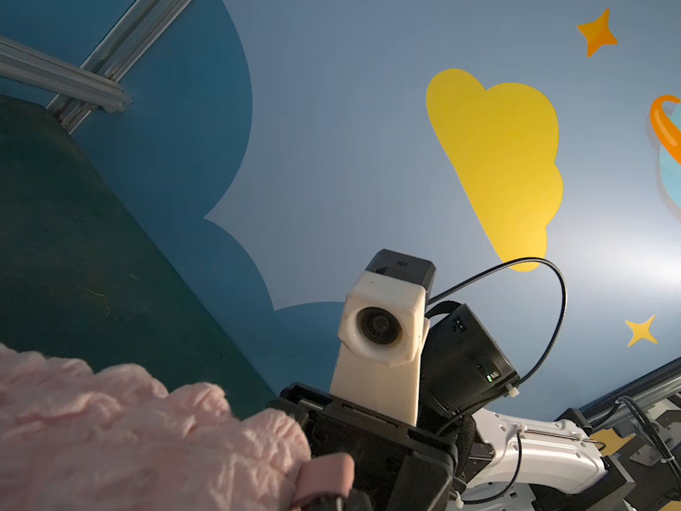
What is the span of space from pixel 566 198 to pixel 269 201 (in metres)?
0.509

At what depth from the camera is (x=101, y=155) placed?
0.641 m

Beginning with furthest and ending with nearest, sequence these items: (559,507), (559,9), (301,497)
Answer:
(559,9)
(559,507)
(301,497)

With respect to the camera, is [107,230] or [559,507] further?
[107,230]

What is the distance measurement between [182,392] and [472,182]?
0.581 metres

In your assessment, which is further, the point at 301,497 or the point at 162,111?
the point at 162,111

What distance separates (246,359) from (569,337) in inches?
23.72

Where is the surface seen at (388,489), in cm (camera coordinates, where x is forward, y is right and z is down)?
(15.8, 2.4, 10.8)

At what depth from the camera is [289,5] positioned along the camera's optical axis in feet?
1.914

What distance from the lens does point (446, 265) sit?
0.631 m

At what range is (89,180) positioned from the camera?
0.559 metres

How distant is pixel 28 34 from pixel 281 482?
627 mm

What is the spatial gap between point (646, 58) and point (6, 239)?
877mm

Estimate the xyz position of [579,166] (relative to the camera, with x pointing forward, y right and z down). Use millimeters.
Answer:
(583, 392, -131)

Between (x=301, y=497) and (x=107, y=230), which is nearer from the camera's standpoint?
(x=301, y=497)

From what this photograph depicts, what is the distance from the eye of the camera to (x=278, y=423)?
4.27 inches

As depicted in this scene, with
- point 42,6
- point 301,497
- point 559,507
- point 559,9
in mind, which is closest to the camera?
point 301,497

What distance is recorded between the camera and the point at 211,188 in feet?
2.102

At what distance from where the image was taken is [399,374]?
0.168 metres

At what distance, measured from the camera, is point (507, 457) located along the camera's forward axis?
0.314 meters

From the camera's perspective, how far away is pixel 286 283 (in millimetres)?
665

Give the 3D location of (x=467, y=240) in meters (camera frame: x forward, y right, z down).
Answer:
(0.620, 0.226, -0.020)

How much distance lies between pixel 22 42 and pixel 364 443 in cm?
61.9
